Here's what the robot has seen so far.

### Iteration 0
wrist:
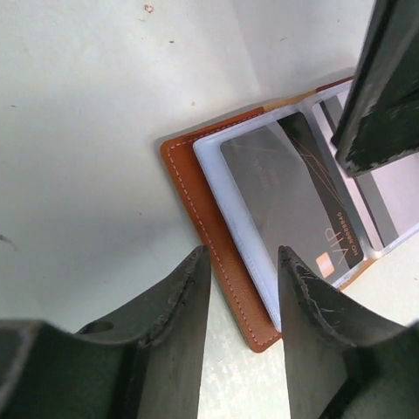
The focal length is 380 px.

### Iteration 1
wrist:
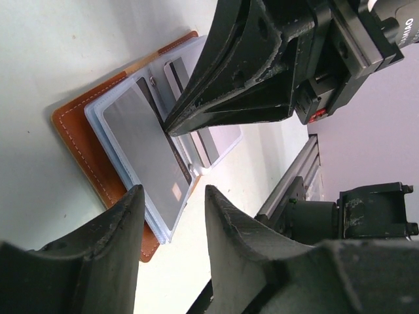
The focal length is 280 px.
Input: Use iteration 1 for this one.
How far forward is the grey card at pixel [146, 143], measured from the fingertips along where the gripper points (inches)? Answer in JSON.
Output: {"estimate_in": 1.3}
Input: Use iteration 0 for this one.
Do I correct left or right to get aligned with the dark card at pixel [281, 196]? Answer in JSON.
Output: {"estimate": "right"}
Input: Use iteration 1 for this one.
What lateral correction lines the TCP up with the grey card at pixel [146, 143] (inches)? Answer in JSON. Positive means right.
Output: {"right_in": -0.6}
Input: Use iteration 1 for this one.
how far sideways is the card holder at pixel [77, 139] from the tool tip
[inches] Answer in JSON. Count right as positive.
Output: {"right_in": -1.9}
